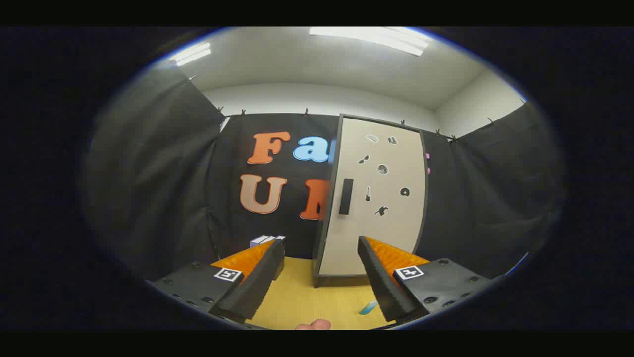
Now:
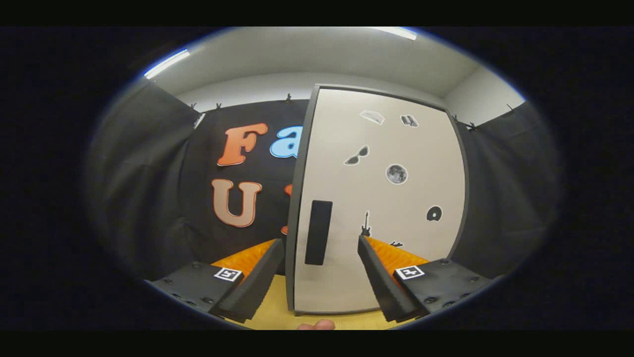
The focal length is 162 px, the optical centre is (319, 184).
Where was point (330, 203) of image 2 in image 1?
[351, 182]
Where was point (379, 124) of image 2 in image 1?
[375, 142]
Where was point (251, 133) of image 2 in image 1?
[277, 139]
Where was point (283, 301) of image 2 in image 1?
[306, 274]
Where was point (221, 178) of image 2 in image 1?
[250, 173]
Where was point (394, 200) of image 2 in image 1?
[383, 183]
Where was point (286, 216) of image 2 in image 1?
[304, 204]
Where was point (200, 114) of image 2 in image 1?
[225, 117]
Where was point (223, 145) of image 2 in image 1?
[252, 146]
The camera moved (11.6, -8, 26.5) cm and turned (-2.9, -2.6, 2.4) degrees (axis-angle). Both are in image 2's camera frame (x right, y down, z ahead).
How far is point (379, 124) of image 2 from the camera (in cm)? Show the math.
In image 1: (375, 142)
Lens distortion: too large to triangulate
Depth by eye ≈ 32.3 cm
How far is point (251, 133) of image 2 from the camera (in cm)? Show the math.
In image 1: (277, 139)
Lens distortion: too large to triangulate
Depth by eye ≈ 86.6 cm
